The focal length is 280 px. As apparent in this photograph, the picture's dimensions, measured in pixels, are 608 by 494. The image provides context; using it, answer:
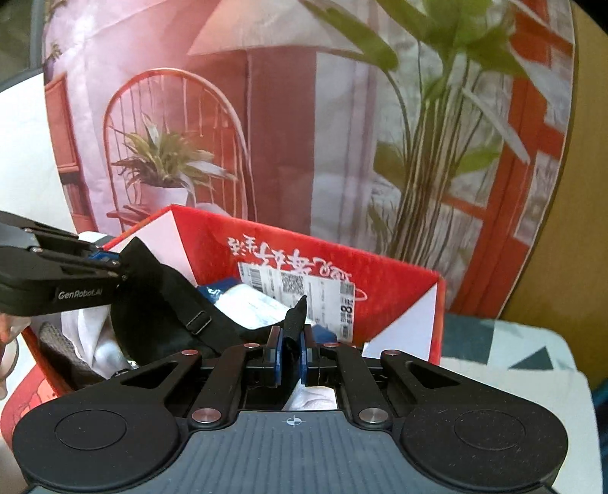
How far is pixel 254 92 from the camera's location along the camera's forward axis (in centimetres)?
37.7

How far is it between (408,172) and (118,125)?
0.594 metres

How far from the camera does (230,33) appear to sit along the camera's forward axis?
12.71 inches

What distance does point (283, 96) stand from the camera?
0.369m

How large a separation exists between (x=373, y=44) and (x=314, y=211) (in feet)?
0.939

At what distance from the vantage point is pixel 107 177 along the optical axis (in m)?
0.595

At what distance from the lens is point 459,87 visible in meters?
0.271

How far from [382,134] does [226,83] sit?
0.840 ft

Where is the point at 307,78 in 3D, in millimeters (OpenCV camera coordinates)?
(23, -267, 341)

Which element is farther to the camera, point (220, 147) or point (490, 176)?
point (220, 147)

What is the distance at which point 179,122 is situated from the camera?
447 millimetres

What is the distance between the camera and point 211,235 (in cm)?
30.2

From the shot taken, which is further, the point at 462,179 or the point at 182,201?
the point at 182,201

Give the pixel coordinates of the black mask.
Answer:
(167, 300)

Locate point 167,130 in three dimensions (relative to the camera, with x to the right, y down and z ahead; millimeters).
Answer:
(-237, -259, 464)

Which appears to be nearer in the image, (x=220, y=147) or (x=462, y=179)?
(x=462, y=179)

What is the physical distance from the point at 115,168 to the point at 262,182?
15.78 inches

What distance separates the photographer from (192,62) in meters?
0.369
